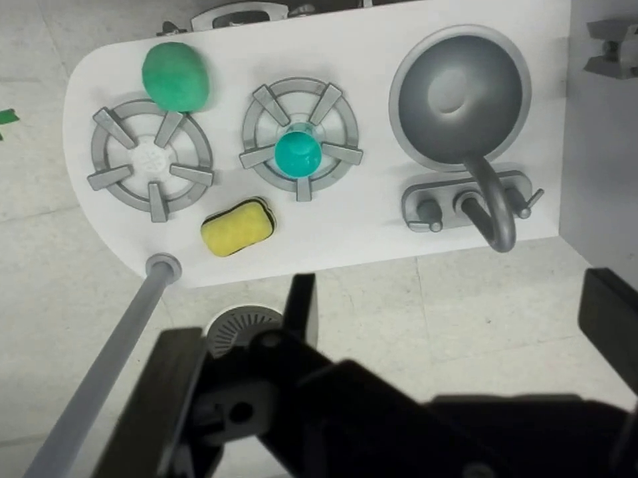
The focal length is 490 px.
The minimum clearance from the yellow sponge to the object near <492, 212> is 21.0 centimetres.
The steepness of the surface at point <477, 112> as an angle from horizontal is 29 deg.
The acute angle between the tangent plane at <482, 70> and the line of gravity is 63 deg.
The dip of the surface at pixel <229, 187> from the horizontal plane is 0 deg.
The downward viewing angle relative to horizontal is 65 deg.
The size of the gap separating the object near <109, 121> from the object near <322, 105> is 3.6 centimetres.
